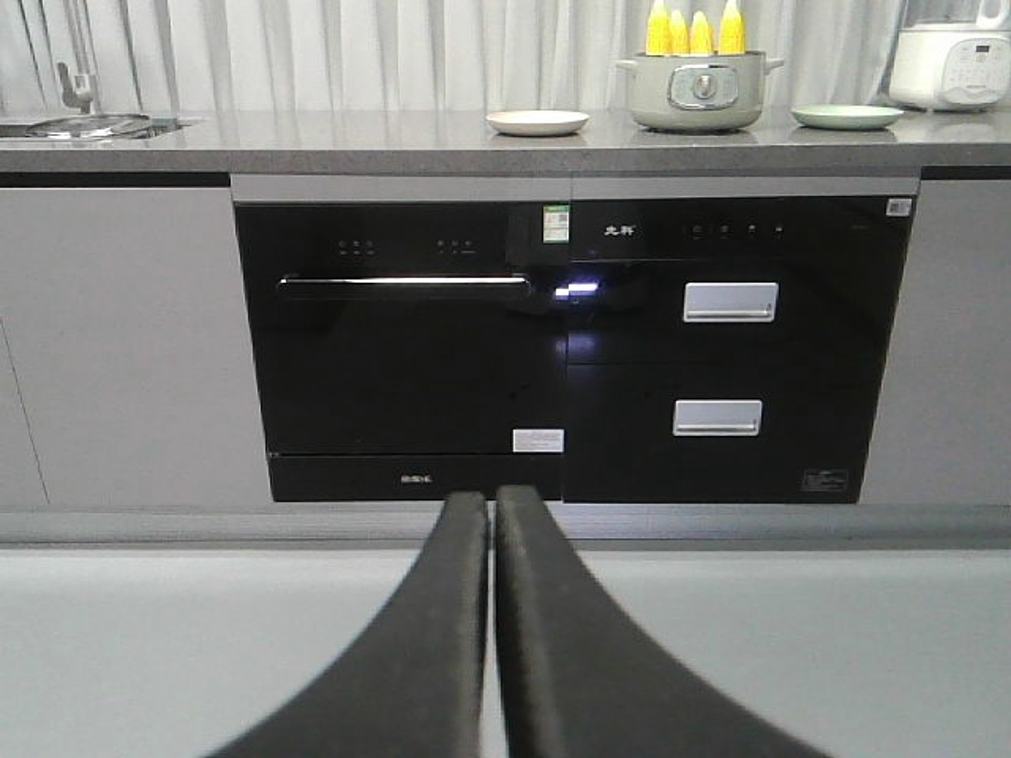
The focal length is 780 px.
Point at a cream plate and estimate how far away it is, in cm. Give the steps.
Location: (537, 120)
Endpoints: (488, 123), (586, 123)
Span in pixels = 586 - 488 = 98 px
Actual span ≈ 17.9 cm
Distance from the camera = focal length × actual span / span in pixels = 780 × 17.9 / 98 = 142.5 cm
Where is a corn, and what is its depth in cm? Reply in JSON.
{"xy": [695, 29], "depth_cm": 151.6}
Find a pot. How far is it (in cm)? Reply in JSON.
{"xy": [699, 93], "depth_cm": 135.4}
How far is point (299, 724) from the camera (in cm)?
6.4
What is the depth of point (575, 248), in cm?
137.2
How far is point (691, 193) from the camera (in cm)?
133.0
